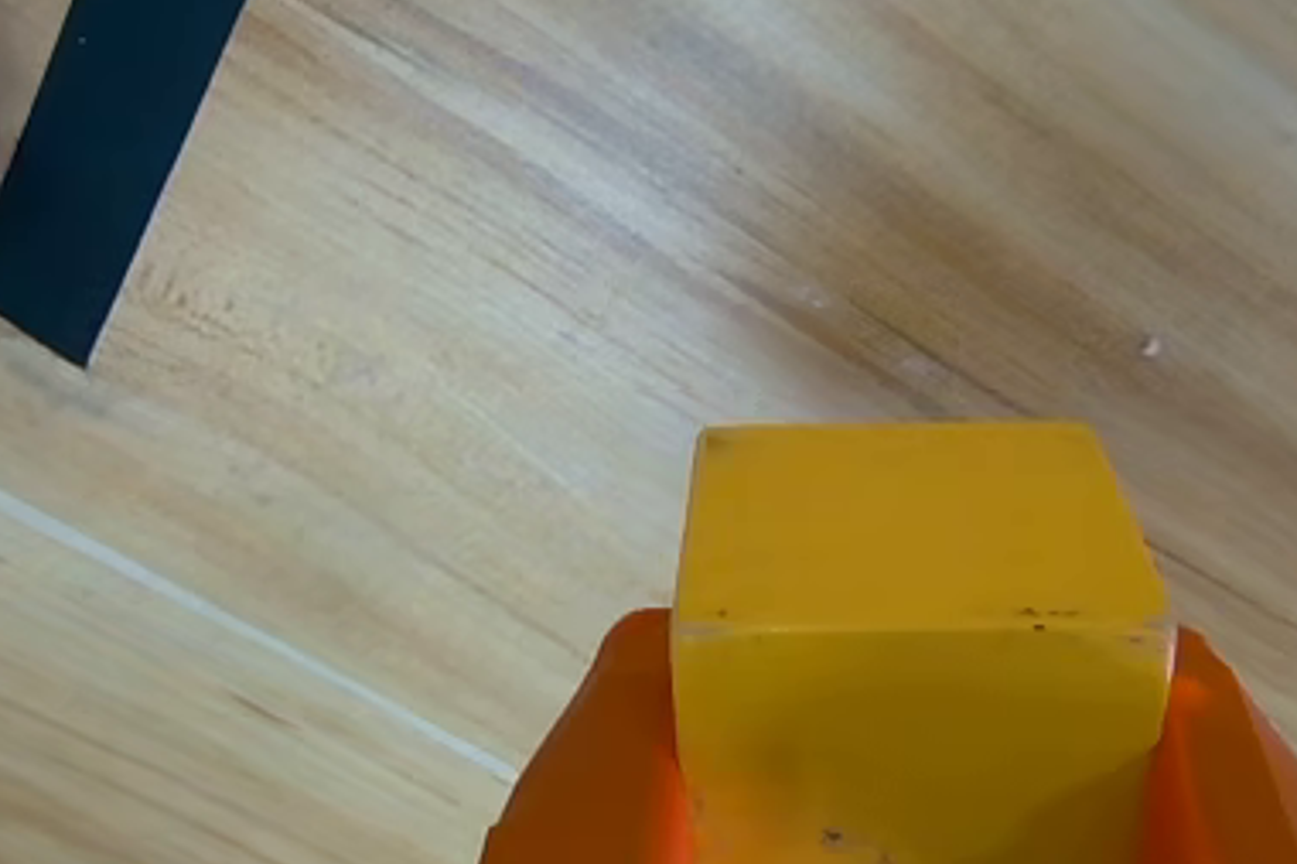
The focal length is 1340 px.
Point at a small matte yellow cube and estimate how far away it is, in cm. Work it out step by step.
Position in the image: (923, 647)
Edges: (677, 698), (1165, 698)
Size in pixels = 1165 - 677 = 488 px
Actual size ≈ 4.1 cm
Distance from the camera = focal length * actual size / size in pixels = 1340 * 4.1 / 488 = 11.3 cm
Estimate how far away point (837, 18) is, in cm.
17.9
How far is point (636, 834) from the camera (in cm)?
10.5
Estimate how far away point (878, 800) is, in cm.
11.8
